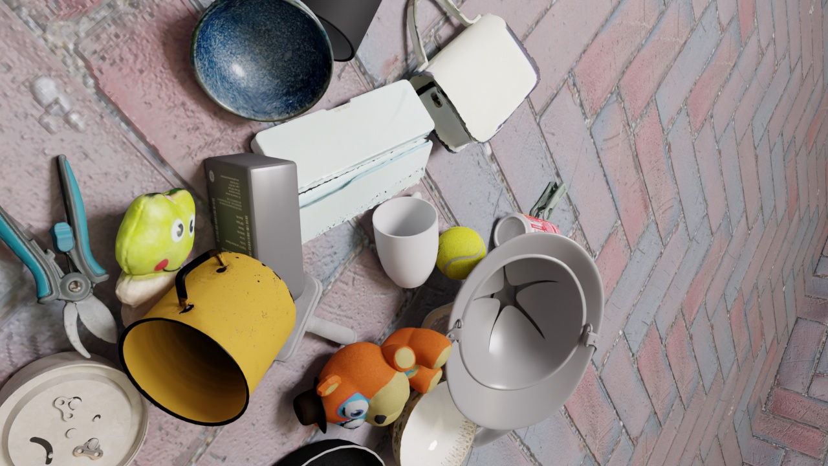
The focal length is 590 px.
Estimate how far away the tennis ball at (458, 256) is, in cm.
74.5
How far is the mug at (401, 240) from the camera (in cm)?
68.5
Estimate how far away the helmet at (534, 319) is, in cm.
73.0
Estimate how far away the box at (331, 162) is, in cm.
61.6
